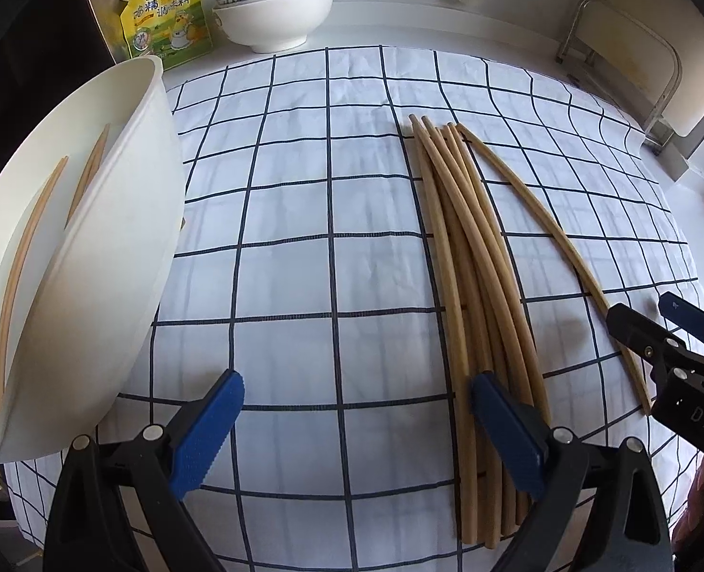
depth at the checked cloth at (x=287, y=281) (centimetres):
13.1
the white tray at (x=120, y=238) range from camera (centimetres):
7.8
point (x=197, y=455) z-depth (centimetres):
6.8
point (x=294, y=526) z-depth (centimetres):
8.9
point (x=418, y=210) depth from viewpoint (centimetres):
14.6
